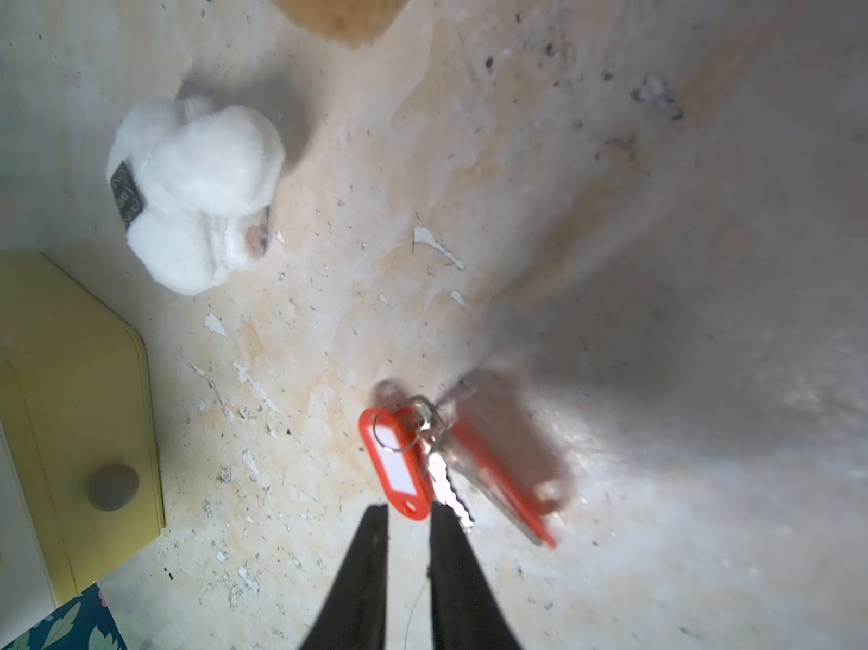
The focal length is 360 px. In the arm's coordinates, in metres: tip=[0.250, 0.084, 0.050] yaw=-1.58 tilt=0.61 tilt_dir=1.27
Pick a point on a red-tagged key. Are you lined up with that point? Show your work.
Red-tagged key: at (397, 462)
Spot straight below the gripper: (465, 442)
Gap right in the image: about -0.025 m
Gap up in the image: about -0.015 m
Image right, in the arm's axes = (cos(yaw), sin(yaw)) = (cos(-1.58), sin(-1.58)) = (-0.009, -1.000)
Image up, in the arm's axes = (-sin(yaw), cos(yaw)) = (1.000, -0.009)
Move = gap right * image right + gap up * image up = -0.025 * (-0.009, -1.000) + (-0.015) * (1.000, -0.009) = (-0.015, 0.025) m
Goal = tip + move = (0.250, 0.084) + (-0.015, 0.025) = (0.235, 0.109) m
Length of the move = sqrt((-0.015)^2 + 0.025^2) = 0.029 m
Lined up (within 0.02 m)? 0.029 >= 0.02, so no
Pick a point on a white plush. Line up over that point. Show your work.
White plush: at (205, 157)
Spot straight below the gripper: (465, 442)
Gap right in the image: about -0.077 m
Gap up in the image: about 0.087 m
Image right, in the arm's axes = (cos(yaw), sin(yaw)) = (cos(-1.58), sin(-1.58)) = (-0.009, -1.000)
Image up, in the arm's axes = (-sin(yaw), cos(yaw)) = (1.000, -0.009)
Move = gap right * image right + gap up * image up = -0.077 * (-0.009, -1.000) + 0.087 * (1.000, -0.009) = (0.088, 0.076) m
Goal = tip + move = (0.250, 0.084) + (0.088, 0.076) = (0.338, 0.160) m
Length of the move = sqrt(0.088^2 + 0.076^2) = 0.116 m
Already lined up (within 0.02 m)? 0.116 >= 0.02, so no
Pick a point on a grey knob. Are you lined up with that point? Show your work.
Grey knob: at (115, 480)
Spot straight below the gripper: (465, 442)
Gap right in the image: about -0.240 m
Gap up in the image: about -0.101 m
Image right, in the arm's axes = (cos(yaw), sin(yaw)) = (cos(-1.58), sin(-1.58)) = (-0.009, -1.000)
Image up, in the arm's axes = (-sin(yaw), cos(yaw)) = (1.000, -0.009)
Move = gap right * image right + gap up * image up = -0.240 * (-0.009, -1.000) + (-0.101) * (1.000, -0.009) = (-0.099, 0.241) m
Goal = tip + move = (0.250, 0.084) + (-0.099, 0.241) = (0.151, 0.325) m
Length of the move = sqrt((-0.099)^2 + 0.241^2) = 0.261 m
Lined up (within 0.02 m)? 0.261 >= 0.02, so no
